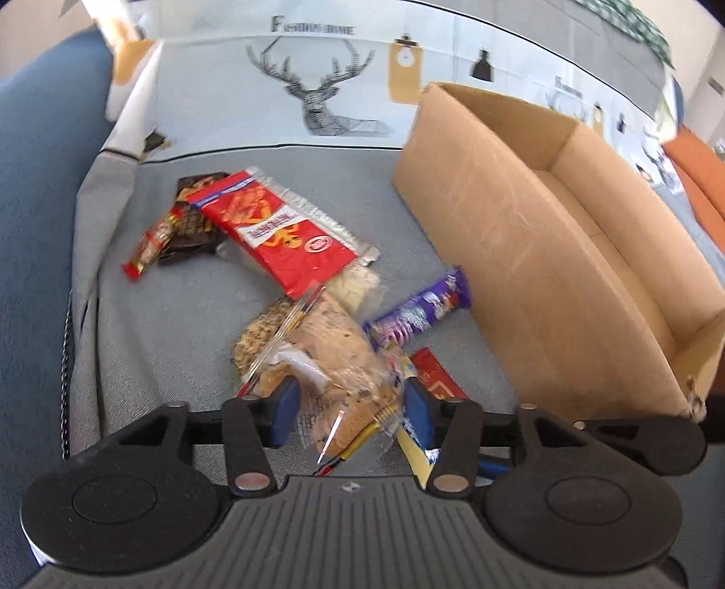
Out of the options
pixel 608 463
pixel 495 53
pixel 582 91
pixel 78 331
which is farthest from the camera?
pixel 582 91

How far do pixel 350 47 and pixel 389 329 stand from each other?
0.449 m

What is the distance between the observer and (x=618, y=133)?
0.677 metres

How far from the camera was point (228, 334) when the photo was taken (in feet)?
0.743

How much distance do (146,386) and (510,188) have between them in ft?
0.907

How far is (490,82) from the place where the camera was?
504 mm

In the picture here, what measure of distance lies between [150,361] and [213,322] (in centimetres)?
5.5

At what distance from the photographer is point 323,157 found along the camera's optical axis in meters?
0.364

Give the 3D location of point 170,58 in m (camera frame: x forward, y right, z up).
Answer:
(0.328, -0.259, 0.345)

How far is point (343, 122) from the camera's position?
16.84 inches

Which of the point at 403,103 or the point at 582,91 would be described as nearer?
the point at 403,103

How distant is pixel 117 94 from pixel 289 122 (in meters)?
0.237

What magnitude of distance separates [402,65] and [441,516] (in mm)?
586

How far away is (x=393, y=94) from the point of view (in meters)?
0.467

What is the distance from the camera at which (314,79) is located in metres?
0.421

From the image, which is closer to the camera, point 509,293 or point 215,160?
point 509,293

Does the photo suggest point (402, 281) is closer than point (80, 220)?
No

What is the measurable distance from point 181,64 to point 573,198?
23.45 inches

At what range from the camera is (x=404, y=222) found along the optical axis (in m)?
0.333

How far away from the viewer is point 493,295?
253 mm

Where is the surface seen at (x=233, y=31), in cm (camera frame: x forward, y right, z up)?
(34.1, -17.2, 38.9)

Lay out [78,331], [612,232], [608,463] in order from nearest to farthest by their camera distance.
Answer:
[608,463], [78,331], [612,232]

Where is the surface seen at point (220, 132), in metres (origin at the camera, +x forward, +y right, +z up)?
(0.360, -0.167, 0.214)
